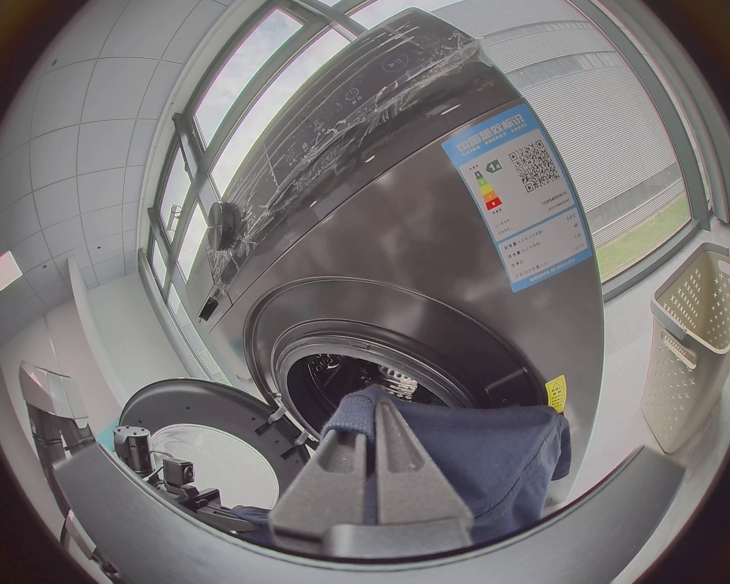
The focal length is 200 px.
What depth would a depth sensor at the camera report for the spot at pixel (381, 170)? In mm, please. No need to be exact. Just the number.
131
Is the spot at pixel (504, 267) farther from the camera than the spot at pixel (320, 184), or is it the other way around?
spot at pixel (320, 184)
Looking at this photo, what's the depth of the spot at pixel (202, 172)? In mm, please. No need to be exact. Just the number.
1143
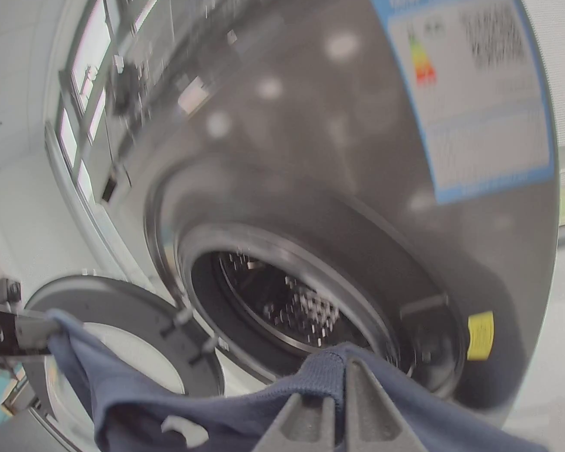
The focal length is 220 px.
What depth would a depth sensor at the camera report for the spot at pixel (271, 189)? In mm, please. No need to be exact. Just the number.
176
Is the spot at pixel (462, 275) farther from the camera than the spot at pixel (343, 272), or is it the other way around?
spot at pixel (343, 272)
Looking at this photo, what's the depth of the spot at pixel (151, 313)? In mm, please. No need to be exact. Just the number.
359
